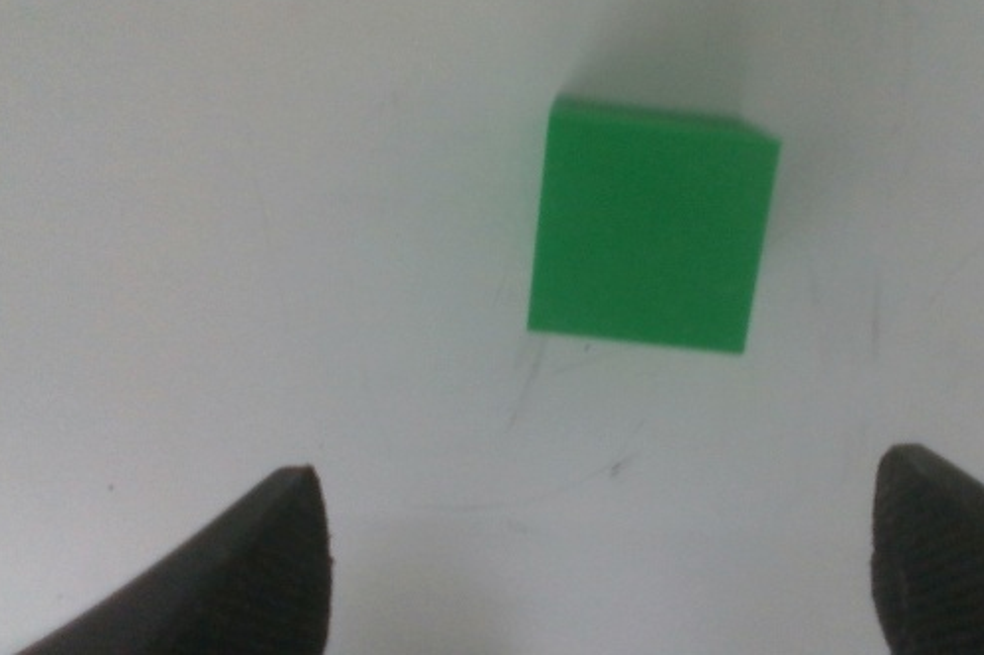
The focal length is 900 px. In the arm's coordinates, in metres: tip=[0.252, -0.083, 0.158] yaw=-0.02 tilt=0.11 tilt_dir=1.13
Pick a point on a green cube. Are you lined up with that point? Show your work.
Green cube: pixel (656, 188)
Spot straight below the gripper: (579, 335)
Gap right in the image ~ 0.017 m
Gap up in the image ~ 0.033 m
Image right, in the arm's axes = (cos(yaw), sin(yaw)) = (cos(-0.02), sin(-0.02)) = (1.000, -0.020)
Image up, in the arm's axes = (-sin(yaw), cos(yaw)) = (0.020, 1.000)
Move = gap right * image right + gap up * image up = 0.017 * (1.000, -0.020) + 0.033 * (0.020, 1.000) = (0.018, 0.033) m
New position = tip + move = (0.252, -0.083) + (0.018, 0.033) = (0.270, -0.050) m
Length of the move = sqrt(0.018**2 + 0.033**2) = 0.038 m
Lined up (within 0.02 m)? 0.038 >= 0.02, so no
